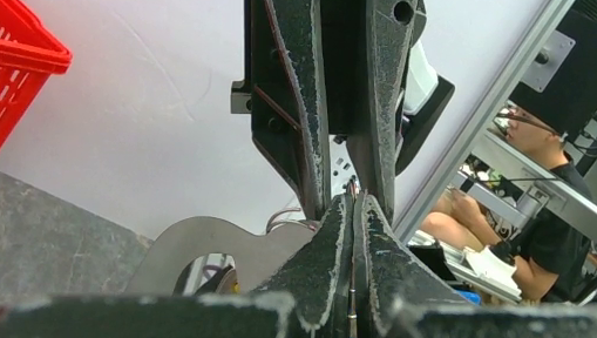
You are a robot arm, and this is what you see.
- Is it the case that the surface at (355, 272) is closer to the camera than the surface at (80, 150)? Return a boolean.
= True
- I want to know how far the surface at (553, 120) is from the camera. Measure in millimeters. Number only.
= 915
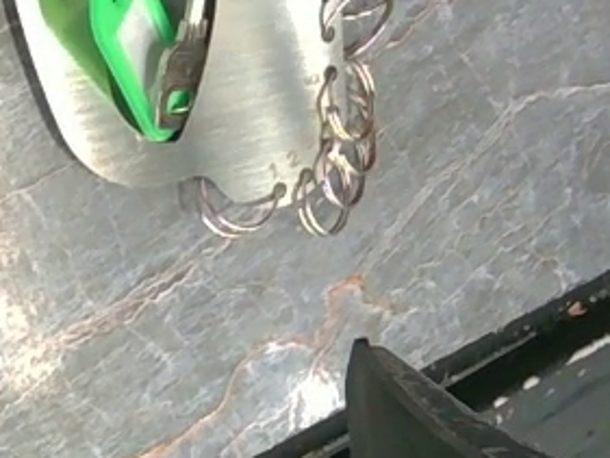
- Is it the case that the surface at (27, 205) is closer to the camera than the surface at (313, 265)? Return a boolean.
= True
- I want to know how far the surface at (463, 14) is from the camera. Measure in millimeters. Number only.
= 274
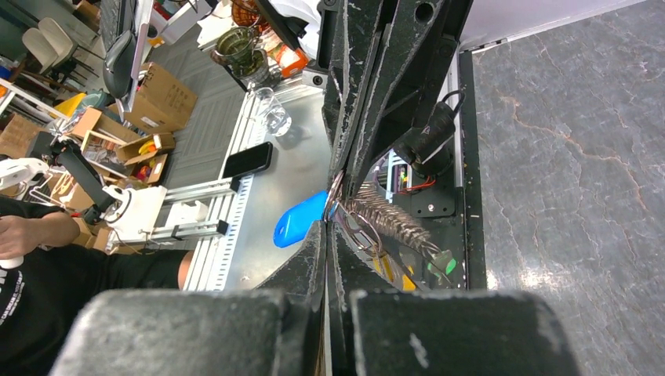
- Is it the case that the surface at (410, 211) is closer to the camera than the surface at (123, 172)? Return a boolean.
= True
- I want to know how far the surface at (180, 164) is from the camera. Measure in millimeters. Number only.
= 2531
